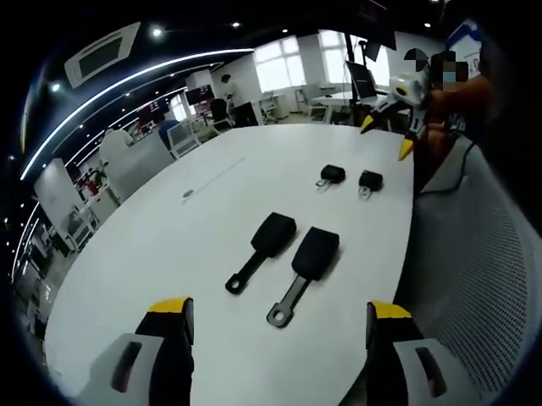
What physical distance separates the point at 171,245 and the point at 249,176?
291 millimetres

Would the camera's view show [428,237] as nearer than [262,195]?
Yes

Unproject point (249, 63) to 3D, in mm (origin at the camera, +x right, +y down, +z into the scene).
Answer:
(-908, -4479, 3842)

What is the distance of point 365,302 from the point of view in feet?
0.660

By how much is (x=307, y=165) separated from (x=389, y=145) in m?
0.325

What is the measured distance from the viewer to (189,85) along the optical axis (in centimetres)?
430.1

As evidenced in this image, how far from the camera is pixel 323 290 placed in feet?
0.752

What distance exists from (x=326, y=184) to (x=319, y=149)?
0.727ft

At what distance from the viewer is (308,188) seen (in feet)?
1.346

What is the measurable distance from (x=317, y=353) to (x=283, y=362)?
0.140ft

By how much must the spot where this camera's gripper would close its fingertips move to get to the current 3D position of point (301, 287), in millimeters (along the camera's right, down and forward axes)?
(27, 42, 119)

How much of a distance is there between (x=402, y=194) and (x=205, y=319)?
45.0 centimetres

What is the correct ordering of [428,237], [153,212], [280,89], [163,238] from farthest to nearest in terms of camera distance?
[280,89] → [153,212] → [163,238] → [428,237]

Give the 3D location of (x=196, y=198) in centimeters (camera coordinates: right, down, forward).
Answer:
(-25.1, -5.1, 49.3)

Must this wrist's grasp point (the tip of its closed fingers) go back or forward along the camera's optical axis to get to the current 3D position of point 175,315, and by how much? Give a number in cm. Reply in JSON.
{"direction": "back", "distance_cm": 4.2}

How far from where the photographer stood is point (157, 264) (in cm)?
32.4

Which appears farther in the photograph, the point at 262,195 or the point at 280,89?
the point at 280,89

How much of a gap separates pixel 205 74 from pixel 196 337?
22.085ft

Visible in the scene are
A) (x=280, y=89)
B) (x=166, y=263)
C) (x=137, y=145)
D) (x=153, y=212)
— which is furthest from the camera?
(x=280, y=89)

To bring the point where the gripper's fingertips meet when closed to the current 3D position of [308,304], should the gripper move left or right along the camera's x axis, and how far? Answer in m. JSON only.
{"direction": "right", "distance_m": 0.035}

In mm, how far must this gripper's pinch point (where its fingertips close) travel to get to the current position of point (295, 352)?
126

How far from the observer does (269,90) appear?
4.285 m

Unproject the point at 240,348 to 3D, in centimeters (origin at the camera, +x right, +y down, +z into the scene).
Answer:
(-5.2, 17.7, 18.5)

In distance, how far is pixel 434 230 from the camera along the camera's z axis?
0.219m

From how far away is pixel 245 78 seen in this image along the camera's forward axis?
4.184 m

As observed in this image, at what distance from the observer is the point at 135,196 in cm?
68.6

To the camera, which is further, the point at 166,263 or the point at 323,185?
the point at 323,185
